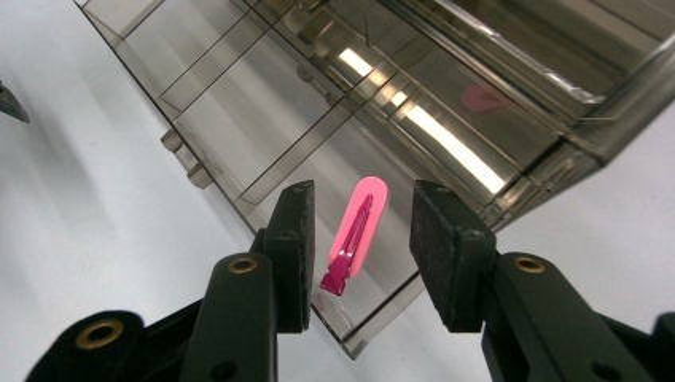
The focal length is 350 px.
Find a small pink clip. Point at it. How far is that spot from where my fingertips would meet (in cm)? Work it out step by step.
Where the fingertips would meet: at (364, 210), depth ≈ 11.2 cm
Small pink clip: at (366, 204), depth ≈ 14.5 cm
Ahead = object depth − fingertip depth = 14.5 − 11.2 = 3.3 cm
Right of the fingertips ≈ 0.4 cm
Down from the fingertips ≈ -0.1 cm
Distance = √(ahead² + right² + down²) = √(3.3² + 0.4² + (-0.1)²) = 3.3 cm
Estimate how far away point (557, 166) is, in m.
0.089
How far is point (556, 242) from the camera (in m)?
0.165
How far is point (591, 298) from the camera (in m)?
0.156
